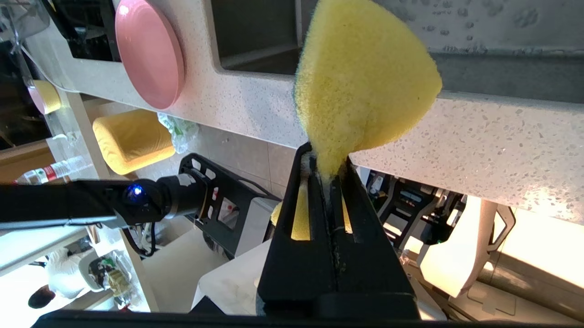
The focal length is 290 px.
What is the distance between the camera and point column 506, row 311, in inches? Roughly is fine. Approximately 42 inches
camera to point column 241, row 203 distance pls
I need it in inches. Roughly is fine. Approximately 23 inches
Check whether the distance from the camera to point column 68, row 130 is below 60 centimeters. No
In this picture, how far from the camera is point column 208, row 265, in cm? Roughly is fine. Approximately 197 centimeters
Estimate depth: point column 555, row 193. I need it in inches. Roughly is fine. Approximately 10 inches
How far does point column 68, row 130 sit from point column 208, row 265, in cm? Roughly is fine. Approximately 120 centimeters
